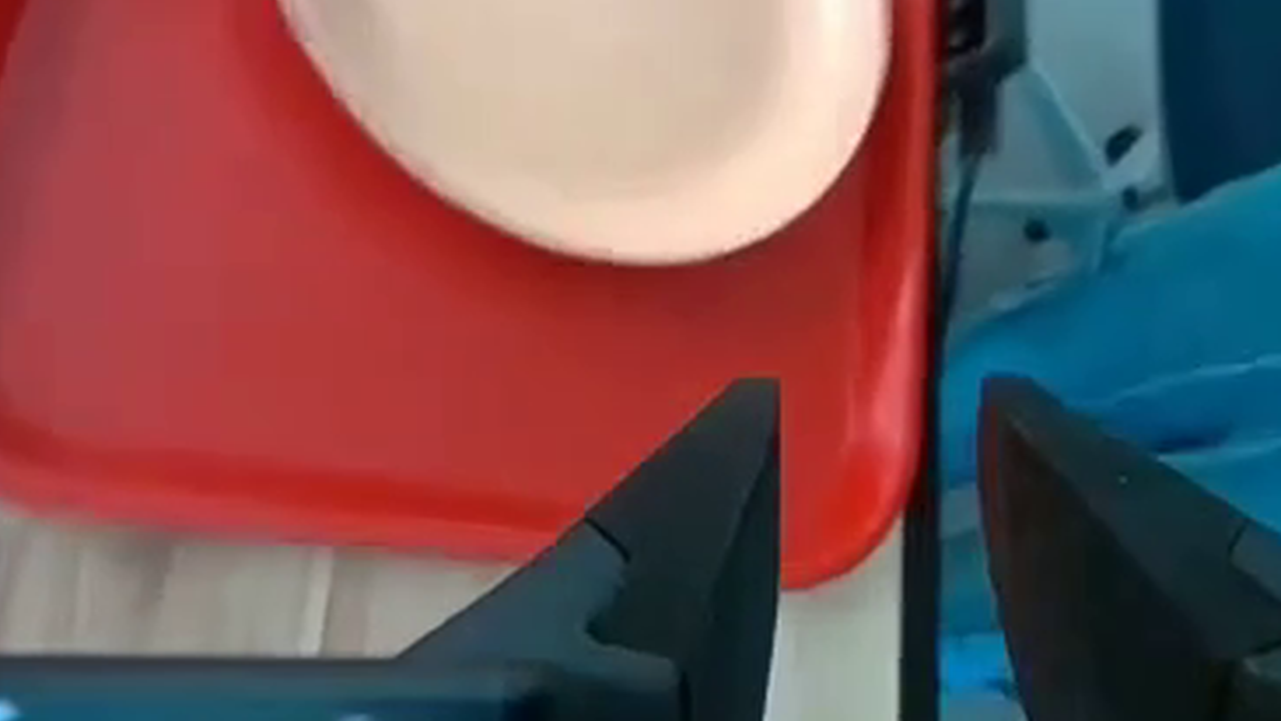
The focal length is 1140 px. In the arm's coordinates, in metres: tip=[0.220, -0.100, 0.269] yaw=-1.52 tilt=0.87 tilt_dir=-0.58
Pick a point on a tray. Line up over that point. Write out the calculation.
Tray: at (187, 330)
Where the gripper would land: (269, 551)
Error right in the picture ≈ -0.032 m
Error up in the picture ≈ 0.063 m
Picture right, in the arm's axes = (cos(yaw), sin(yaw)) = (cos(-1.52), sin(-1.52)) = (0.051, -0.999)
Picture up, in the arm's axes = (-sin(yaw), cos(yaw)) = (0.999, 0.051)
Move = error right × picture right + error up × picture up = -0.032 × (0.051, -0.999) + 0.063 × (0.999, 0.051) = (0.061, 0.035) m
Target = tip + move = (0.220, -0.100) + (0.061, 0.035) = (0.281, -0.065) m
Distance to move = √(0.061² + 0.035²) = 0.070 m
Lined up to begin with (within 0.02 m)? 0.070 ≥ 0.02, so no
